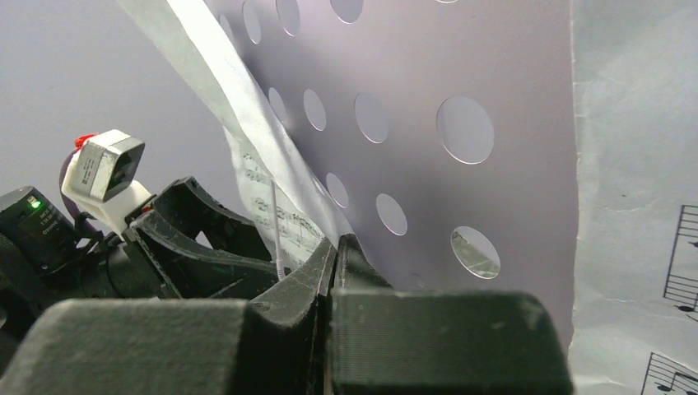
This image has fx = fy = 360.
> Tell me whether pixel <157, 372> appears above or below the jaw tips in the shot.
In the shot, pixel <157, 372> is below the jaw tips.
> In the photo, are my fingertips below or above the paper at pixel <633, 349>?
In the photo, the fingertips are above the paper at pixel <633, 349>.
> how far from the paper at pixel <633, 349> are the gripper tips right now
It measures 3.9 in.
